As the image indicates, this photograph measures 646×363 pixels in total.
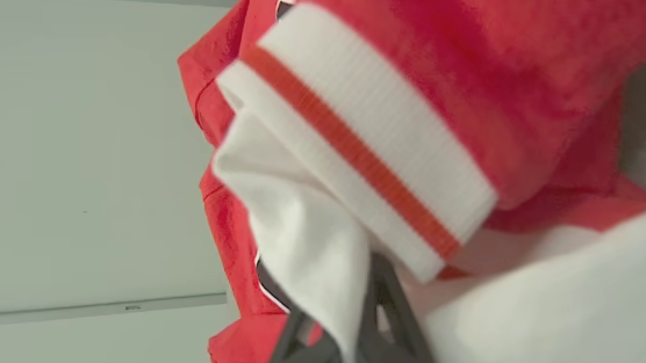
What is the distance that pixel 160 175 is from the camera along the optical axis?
96.0cm

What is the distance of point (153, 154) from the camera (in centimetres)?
91.4

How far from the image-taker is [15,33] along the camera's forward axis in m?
0.676

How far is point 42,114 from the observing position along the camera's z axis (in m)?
0.778

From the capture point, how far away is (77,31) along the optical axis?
70.9cm

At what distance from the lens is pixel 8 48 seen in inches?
26.98

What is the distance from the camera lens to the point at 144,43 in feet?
2.463

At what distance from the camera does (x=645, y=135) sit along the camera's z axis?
95mm

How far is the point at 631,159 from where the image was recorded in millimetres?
97
